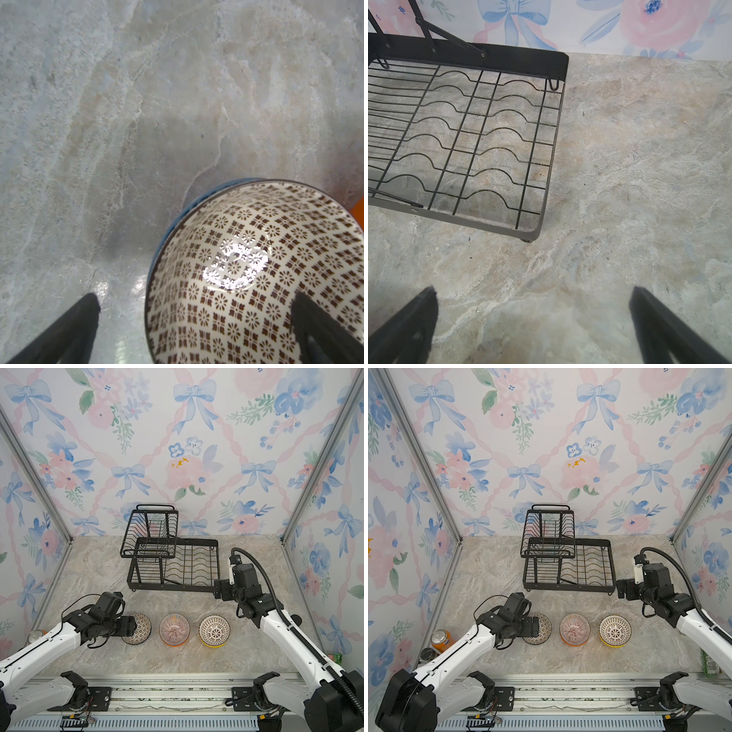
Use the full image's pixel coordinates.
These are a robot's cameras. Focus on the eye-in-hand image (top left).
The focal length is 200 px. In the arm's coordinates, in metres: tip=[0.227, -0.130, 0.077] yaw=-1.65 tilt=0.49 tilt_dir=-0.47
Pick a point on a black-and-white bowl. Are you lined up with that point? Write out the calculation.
Black-and-white bowl: pixel (240, 252)
Going straight down, the gripper lands at: (175, 253)
Error right in the picture ≈ 0.047 m
Error up in the picture ≈ 0.002 m
Picture right, in the arm's axes = (cos(yaw), sin(yaw)) = (cos(-1.65), sin(-1.65)) = (-0.079, -0.997)
Picture up, in the arm's axes = (-sin(yaw), cos(yaw)) = (0.997, -0.079)
Move = error right · picture right + error up · picture up = 0.047 · (-0.079, -0.997) + 0.002 · (0.997, -0.079) = (-0.002, -0.047) m
Goal = tip + move = (0.227, -0.130) + (-0.002, -0.047) = (0.225, -0.177) m
Length of the move = √((-0.002)² + (-0.047)²) = 0.047 m
Lined up (within 0.02 m)? 0.047 ≥ 0.02, so no
